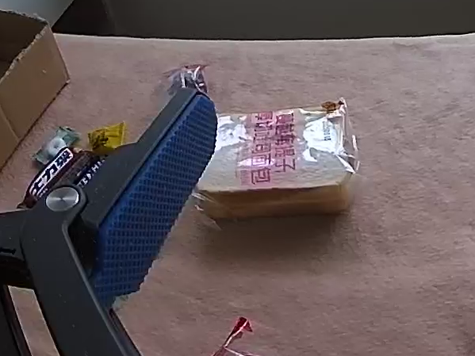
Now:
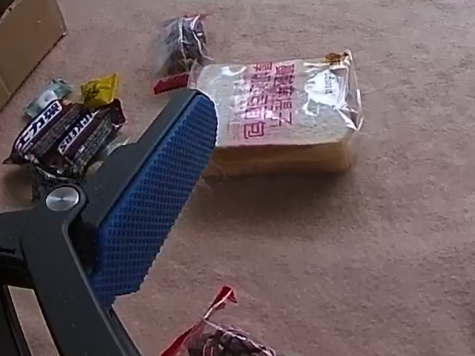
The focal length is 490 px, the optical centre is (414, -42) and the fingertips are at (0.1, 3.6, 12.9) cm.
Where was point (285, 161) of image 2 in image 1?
[290, 203]
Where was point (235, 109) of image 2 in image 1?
[241, 156]
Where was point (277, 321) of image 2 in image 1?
[290, 347]
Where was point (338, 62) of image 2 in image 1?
[334, 110]
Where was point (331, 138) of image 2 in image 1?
[331, 181]
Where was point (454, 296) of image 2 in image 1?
[449, 319]
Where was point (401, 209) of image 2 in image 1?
[397, 244]
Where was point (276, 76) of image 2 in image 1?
[277, 125]
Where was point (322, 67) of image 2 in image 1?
[319, 115]
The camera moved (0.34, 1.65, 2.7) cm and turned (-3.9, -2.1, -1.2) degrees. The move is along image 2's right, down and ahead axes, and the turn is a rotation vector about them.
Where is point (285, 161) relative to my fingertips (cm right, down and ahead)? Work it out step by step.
Same point in image 1: (290, 203)
Lens distortion: too large to triangulate
Estimated depth ≈ 25.9 cm
Right of the camera ≈ -7.5 cm
Down from the camera ≈ 11.8 cm
Offset = (right, down, depth) - fingertips = (-7.5, 11.8, 25.9) - (0.1, 3.6, 12.9) = (-7.6, 8.2, 13.0) cm
Is that point where the fingertips would close? no
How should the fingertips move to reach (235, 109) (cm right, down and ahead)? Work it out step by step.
Same point in image 1: (241, 156)
Lens distortion: too large to triangulate
Estimated depth ≈ 27.0 cm
Right of the camera ≈ -10.7 cm
Down from the camera ≈ 9.1 cm
Offset = (right, down, depth) - fingertips = (-10.7, 9.1, 27.0) - (0.1, 3.6, 12.9) = (-10.8, 5.5, 14.1) cm
Is that point where the fingertips would close? no
